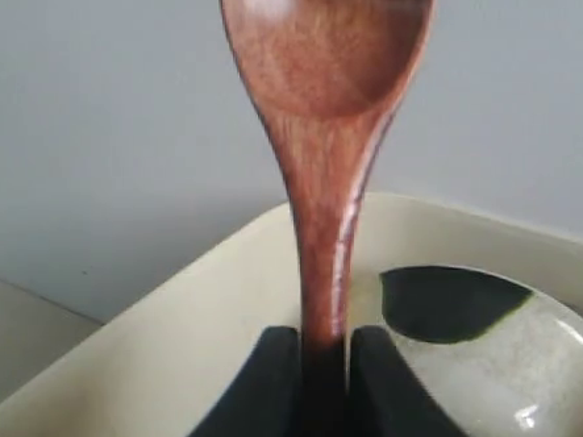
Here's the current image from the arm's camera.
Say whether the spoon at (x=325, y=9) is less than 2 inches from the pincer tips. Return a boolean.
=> false
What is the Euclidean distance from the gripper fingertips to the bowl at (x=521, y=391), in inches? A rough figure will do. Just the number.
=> 5
